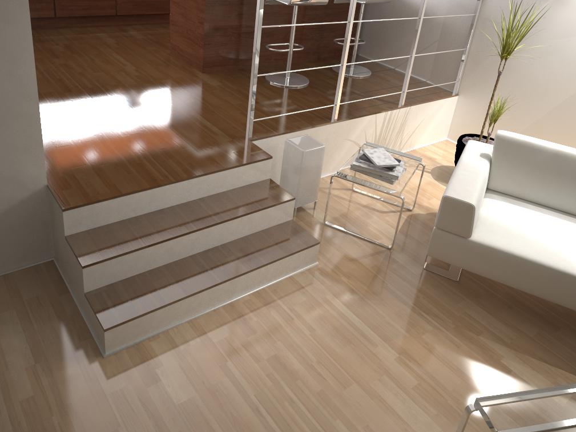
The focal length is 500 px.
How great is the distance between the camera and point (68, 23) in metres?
4.85

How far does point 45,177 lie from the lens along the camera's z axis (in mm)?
2447

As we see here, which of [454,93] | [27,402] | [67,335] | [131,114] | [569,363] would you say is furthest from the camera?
[454,93]

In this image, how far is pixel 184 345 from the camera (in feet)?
7.72

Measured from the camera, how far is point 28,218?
2.51 m

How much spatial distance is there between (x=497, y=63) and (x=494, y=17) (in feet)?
1.23

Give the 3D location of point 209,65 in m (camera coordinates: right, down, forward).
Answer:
(-0.68, -1.28, 4.15)

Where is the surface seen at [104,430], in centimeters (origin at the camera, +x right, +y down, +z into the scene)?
(-68, 78, 199)

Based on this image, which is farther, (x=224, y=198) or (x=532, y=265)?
(x=224, y=198)

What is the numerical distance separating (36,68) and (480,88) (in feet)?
12.1

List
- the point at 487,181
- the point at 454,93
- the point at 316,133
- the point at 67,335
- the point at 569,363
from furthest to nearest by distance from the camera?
1. the point at 454,93
2. the point at 316,133
3. the point at 487,181
4. the point at 569,363
5. the point at 67,335

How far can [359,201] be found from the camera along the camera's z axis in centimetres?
356

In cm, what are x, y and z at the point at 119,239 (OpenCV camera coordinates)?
(-80, 11, 243)

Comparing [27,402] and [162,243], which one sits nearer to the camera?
[27,402]

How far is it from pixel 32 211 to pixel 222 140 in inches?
44.8

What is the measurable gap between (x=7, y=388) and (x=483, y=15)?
4.10 meters

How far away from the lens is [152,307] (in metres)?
2.31

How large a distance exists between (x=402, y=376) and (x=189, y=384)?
93cm

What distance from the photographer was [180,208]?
2.70 meters

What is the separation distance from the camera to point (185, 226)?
2569mm

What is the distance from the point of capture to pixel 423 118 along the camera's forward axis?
4268 mm

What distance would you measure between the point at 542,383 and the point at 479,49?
111 inches

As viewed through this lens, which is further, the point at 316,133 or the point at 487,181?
the point at 316,133
